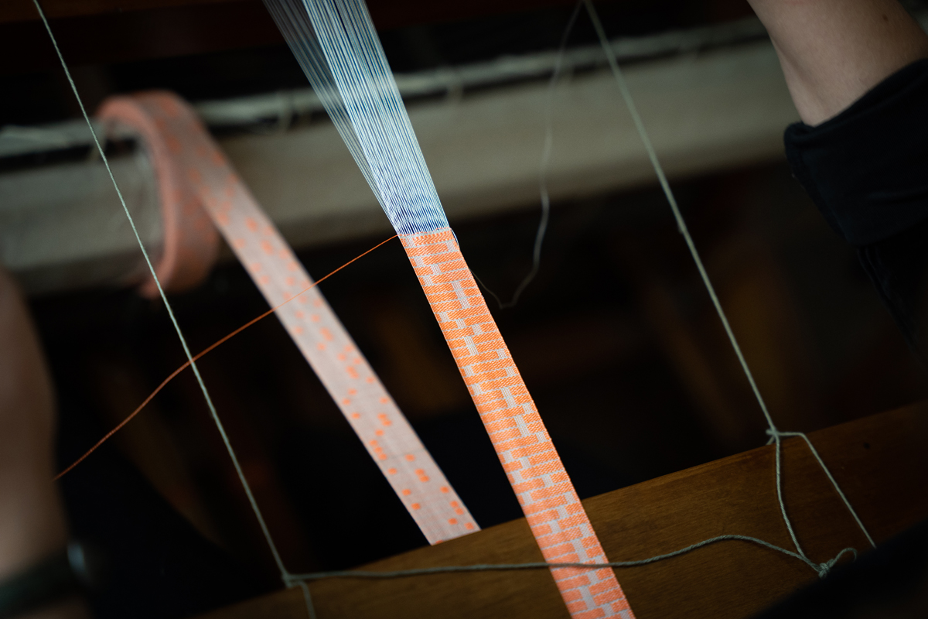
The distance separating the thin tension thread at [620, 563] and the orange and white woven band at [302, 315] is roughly 0.20 meters.
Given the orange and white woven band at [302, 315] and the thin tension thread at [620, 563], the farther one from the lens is the orange and white woven band.
